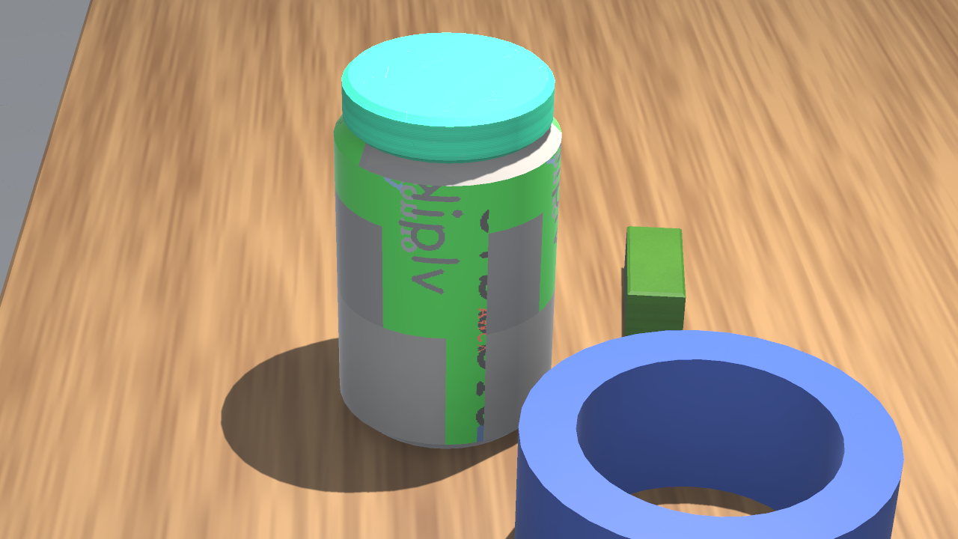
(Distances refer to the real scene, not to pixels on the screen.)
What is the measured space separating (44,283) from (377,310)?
0.554ft

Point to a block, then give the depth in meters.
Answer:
(653, 280), 0.658 meters

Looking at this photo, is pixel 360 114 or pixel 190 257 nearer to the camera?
pixel 360 114

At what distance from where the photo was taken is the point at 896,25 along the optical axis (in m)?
0.906

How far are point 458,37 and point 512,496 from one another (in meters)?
0.145

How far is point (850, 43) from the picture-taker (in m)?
0.888

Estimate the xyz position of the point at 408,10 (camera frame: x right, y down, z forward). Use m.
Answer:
(-0.034, -0.126, 0.912)

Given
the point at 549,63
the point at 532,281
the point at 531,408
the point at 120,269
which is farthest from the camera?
the point at 549,63

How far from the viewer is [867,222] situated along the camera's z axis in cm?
73.8

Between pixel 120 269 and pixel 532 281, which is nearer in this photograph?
pixel 532 281

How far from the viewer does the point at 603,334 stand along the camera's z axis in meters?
0.665

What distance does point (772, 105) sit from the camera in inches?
32.57

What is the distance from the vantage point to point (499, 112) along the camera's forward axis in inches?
21.48

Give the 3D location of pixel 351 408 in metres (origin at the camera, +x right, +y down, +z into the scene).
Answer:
(-0.042, 0.045, 0.610)

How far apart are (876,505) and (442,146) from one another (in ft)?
0.523

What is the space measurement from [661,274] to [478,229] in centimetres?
12.4

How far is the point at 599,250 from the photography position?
715 millimetres

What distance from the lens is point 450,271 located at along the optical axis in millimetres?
563
